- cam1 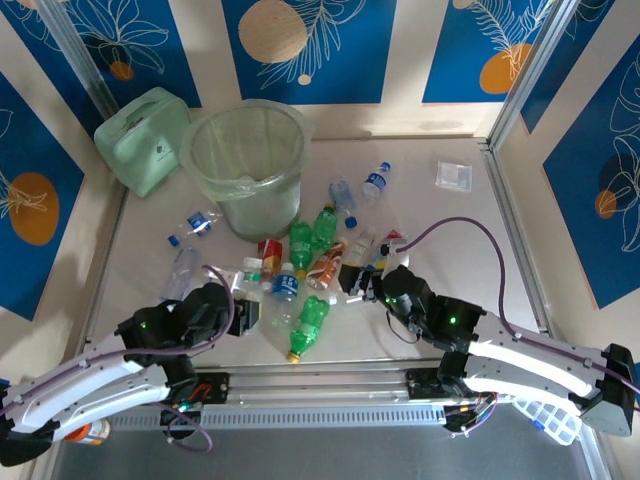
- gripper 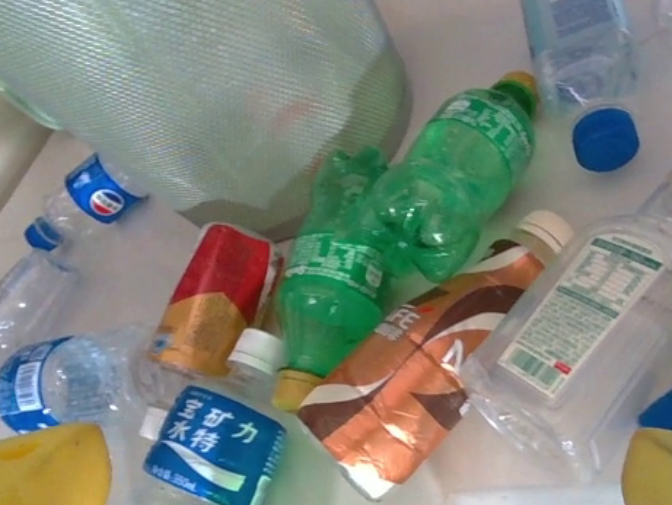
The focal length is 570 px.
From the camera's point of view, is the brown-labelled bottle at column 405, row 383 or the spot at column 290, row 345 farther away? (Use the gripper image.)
spot at column 290, row 345
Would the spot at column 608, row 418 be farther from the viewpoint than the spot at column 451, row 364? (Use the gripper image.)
nope
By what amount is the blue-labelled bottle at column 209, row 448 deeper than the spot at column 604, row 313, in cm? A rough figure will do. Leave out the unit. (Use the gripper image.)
6
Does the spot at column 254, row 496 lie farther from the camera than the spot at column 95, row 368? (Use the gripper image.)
nope
